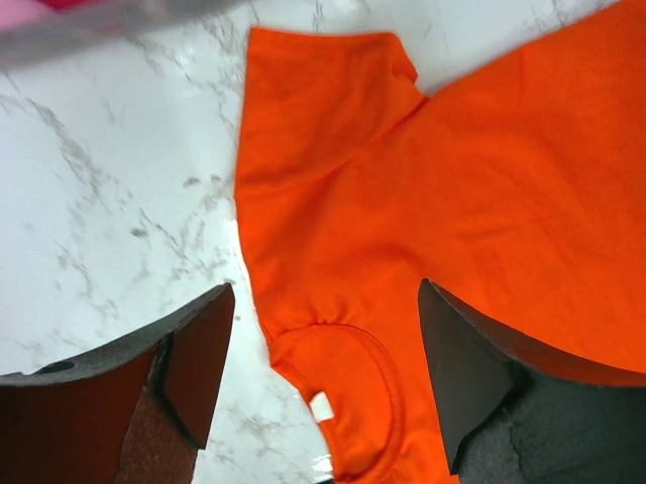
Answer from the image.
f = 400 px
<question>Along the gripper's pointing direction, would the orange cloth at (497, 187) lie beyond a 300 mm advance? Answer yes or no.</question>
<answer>no</answer>
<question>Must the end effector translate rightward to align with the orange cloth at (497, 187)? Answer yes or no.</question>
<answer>yes</answer>
